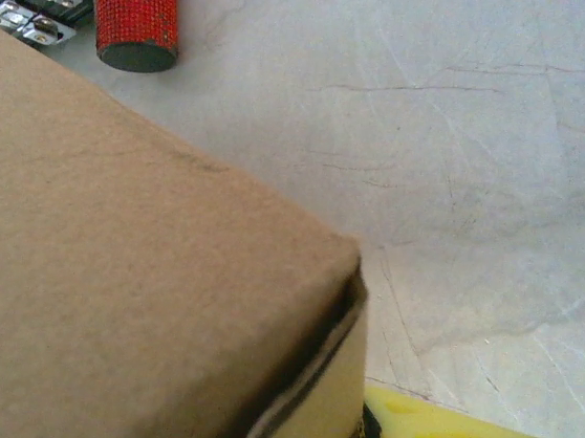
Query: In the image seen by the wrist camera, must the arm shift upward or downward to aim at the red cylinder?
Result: Up
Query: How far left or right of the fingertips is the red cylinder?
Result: Left: 5.5 cm
